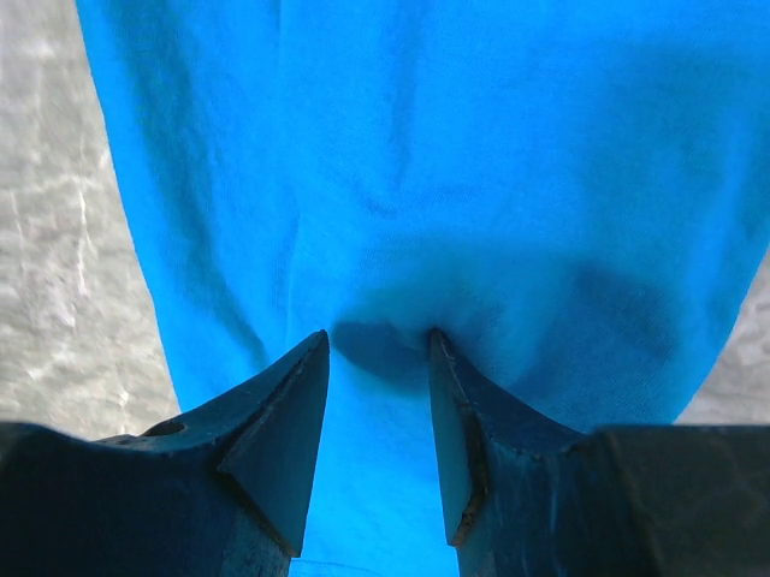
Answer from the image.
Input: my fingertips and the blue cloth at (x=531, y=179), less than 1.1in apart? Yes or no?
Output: No
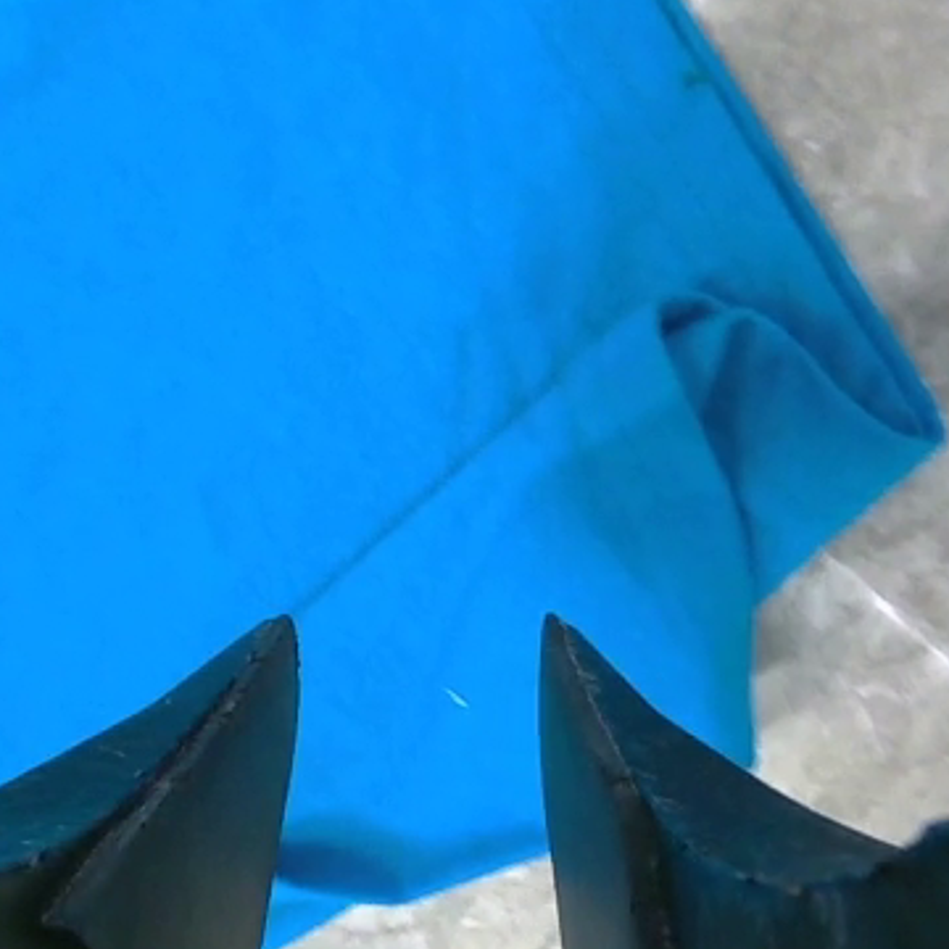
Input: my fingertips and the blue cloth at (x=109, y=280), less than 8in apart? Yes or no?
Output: Yes
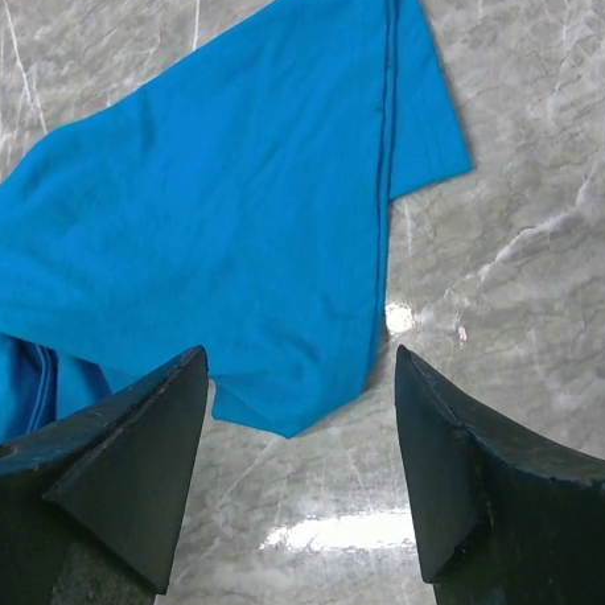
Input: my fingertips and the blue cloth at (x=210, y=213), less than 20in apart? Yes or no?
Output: Yes
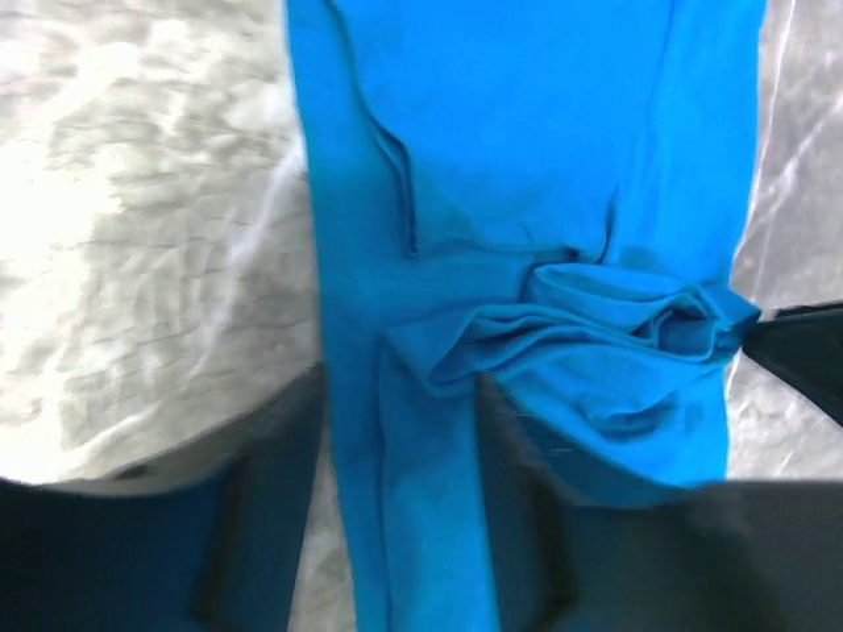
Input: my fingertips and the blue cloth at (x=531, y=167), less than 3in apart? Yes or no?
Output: No
